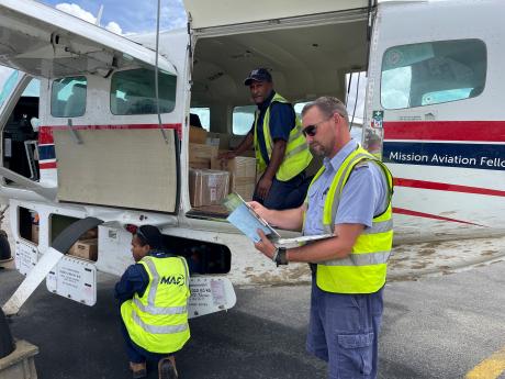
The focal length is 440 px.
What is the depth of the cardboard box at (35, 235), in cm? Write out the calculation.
Edges: (35, 224), (35, 243)
Physical size: about 20.6 cm
Size in the image = 243 - 224 = 19 px
Depth = focal length * physical size / size in the image = 440 * 20.6 / 19 = 477.1 cm
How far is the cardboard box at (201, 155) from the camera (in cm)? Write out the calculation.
Edges: (188, 153), (218, 153)
Physical size: about 26.9 cm
Size in the image = 218 - 188 = 30 px
Depth = focal length * physical size / size in the image = 440 * 26.9 / 30 = 394.5 cm
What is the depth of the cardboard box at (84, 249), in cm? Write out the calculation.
Edges: (69, 250), (97, 250)
Physical size: about 26.7 cm
Size in the image = 97 - 69 = 28 px
Depth = focal length * physical size / size in the image = 440 * 26.7 / 28 = 419.6 cm
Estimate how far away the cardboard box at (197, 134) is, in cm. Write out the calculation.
Edges: (189, 134), (207, 134)
Physical size: about 17.4 cm
Size in the image = 207 - 189 = 18 px
Depth = focal length * physical size / size in the image = 440 * 17.4 / 18 = 425.3 cm
